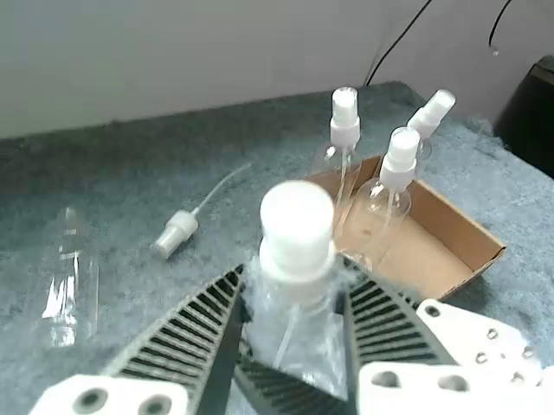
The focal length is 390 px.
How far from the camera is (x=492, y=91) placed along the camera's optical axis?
91.5 centimetres

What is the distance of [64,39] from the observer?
1.383 ft

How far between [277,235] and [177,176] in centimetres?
36.0

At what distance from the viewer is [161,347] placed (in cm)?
9.1

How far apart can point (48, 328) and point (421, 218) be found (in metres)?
0.363

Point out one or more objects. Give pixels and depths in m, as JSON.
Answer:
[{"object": "box", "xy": [454, 238], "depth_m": 0.399}]

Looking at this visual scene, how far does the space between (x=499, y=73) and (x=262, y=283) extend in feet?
3.141

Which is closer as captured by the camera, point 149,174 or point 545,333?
point 545,333

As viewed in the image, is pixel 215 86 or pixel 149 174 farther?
pixel 215 86

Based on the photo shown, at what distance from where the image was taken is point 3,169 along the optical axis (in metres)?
0.415

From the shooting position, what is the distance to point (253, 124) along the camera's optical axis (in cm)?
53.9

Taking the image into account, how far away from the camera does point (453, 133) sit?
589 millimetres

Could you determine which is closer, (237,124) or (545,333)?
(545,333)

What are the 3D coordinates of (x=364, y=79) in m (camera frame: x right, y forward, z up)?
(0.151, 0.677, 0.219)

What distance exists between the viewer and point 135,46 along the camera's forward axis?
0.463 meters

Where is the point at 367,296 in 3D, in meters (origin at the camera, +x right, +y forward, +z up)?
(0.024, 0.104, -0.024)

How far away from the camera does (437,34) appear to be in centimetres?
67.0

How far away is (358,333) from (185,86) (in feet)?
1.627
